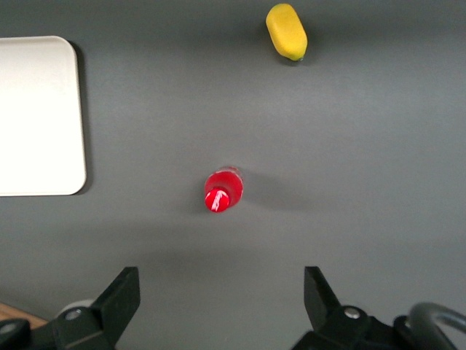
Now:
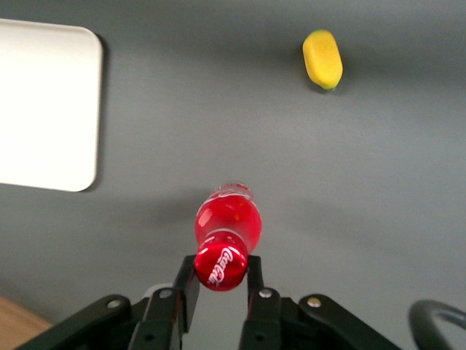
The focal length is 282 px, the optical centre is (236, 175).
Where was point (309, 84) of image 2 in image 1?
[278, 58]
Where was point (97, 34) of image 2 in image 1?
[69, 41]
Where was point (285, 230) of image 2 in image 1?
[276, 203]
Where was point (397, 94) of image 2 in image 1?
[365, 55]
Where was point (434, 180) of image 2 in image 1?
[414, 134]
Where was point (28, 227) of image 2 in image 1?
[31, 236]
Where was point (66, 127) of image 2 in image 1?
[53, 134]
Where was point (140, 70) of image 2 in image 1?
[115, 69]
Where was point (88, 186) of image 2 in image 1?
[81, 186]
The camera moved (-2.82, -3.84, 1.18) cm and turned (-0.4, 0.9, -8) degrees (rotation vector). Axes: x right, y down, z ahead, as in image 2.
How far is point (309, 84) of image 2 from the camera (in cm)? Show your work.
In image 1: (278, 58)
Lens distortion: small
Corrected for the turn = (278, 58) rotated by (0.4, -0.9, 8) degrees = (290, 63)
Disparity in y = 63 − 84 = -21 px
Pixels from centre = 63 − 175 = -112 px
Depth = (focal length × move down − pixels from centre × move ahead) / disparity = (282 × (-3.84) − (-112) × 1.18) / (-21) = (-1082.88 − (-132.16)) / (-21) = -950.72 / (-21) = 45.3 cm
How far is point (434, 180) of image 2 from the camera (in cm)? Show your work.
In image 1: (414, 134)
Lens distortion: small
Corrected for the turn = (414, 134) rotated by (0.4, -0.9, 8) degrees = (412, 157)
Disparity in y = 157 − 180 = -23 px
Pixels from centre = 157 − 175 = -18 px
Depth = (focal length × move down − pixels from centre × move ahead) / disparity = (282 × (-3.84) − (-18) × 1.18) / (-23) = (-1082.88 − (-21.24)) / (-23) = -1061.64 / (-23) = 46.2 cm
